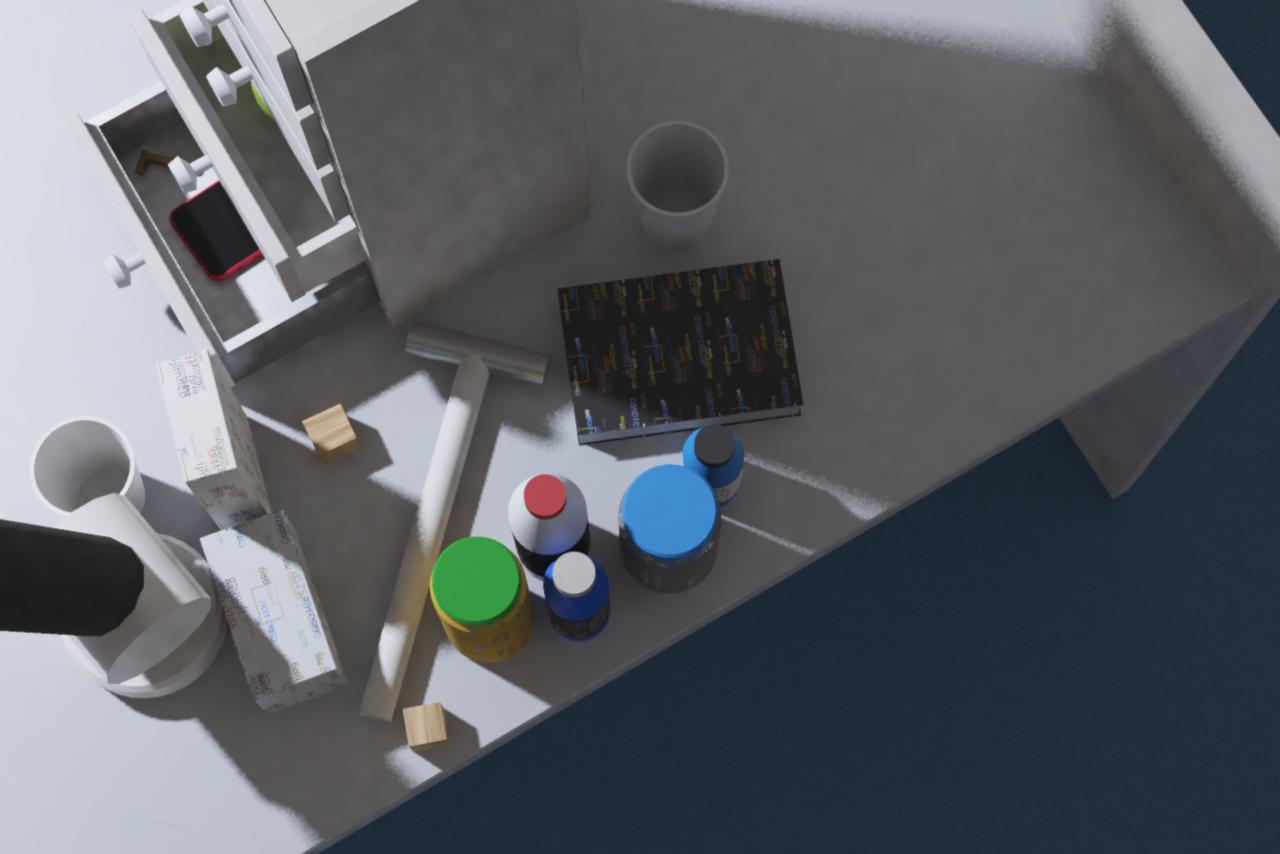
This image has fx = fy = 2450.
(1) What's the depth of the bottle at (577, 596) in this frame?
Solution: roughly 5.7 feet
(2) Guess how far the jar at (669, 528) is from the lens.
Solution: roughly 5.7 feet
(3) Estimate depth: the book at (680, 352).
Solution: roughly 6.2 feet
